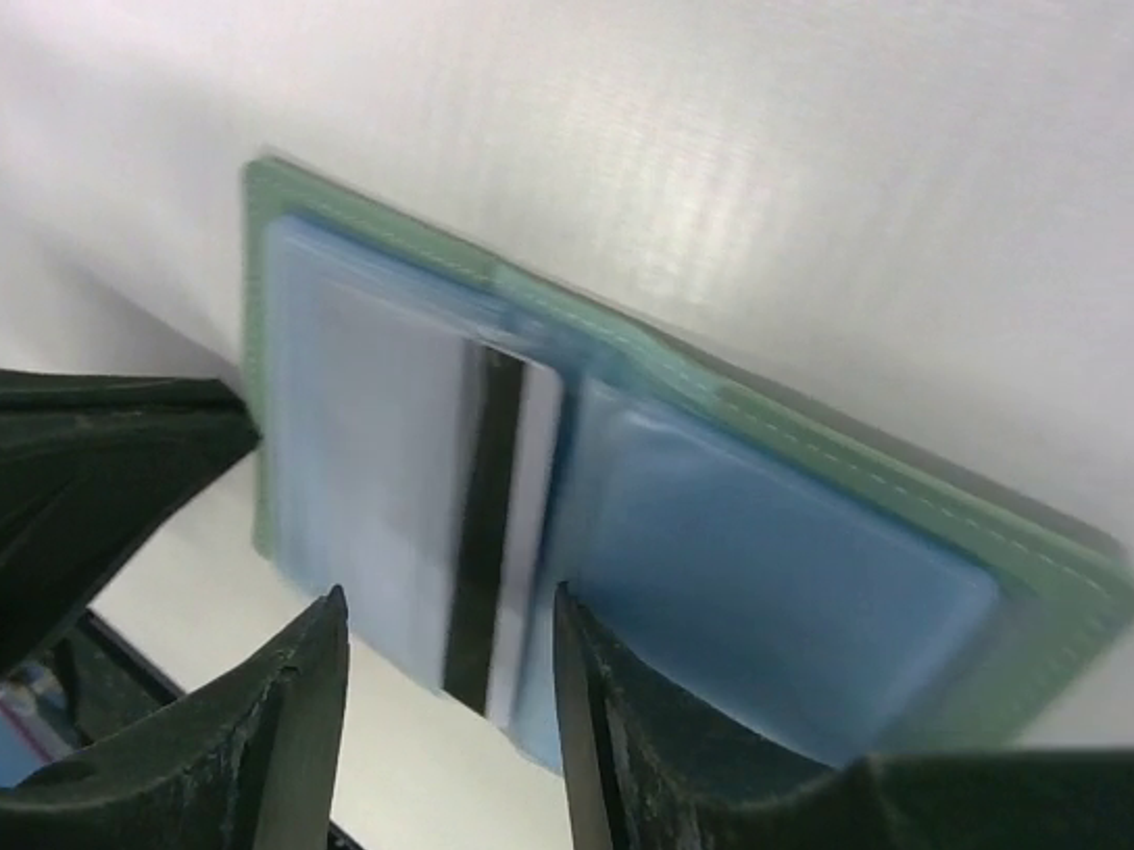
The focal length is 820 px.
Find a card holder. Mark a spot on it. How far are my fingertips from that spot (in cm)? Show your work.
Where the fingertips would meet: at (449, 612), depth ≈ 14.9 cm
Card holder: at (882, 603), depth ≈ 12.0 cm
Forward = object depth - fingertip depth = 12.0 - 14.9 = -2.9 cm
Right of the fingertips ≈ 6.5 cm
Down from the fingertips ≈ -0.5 cm
Straight-line distance = √(forward² + right² + down²) = √((-2.9)² + 6.5² + (-0.5)²) = 7.1 cm
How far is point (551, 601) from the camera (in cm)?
15.9
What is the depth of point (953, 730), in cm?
12.5
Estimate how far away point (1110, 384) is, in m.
0.09
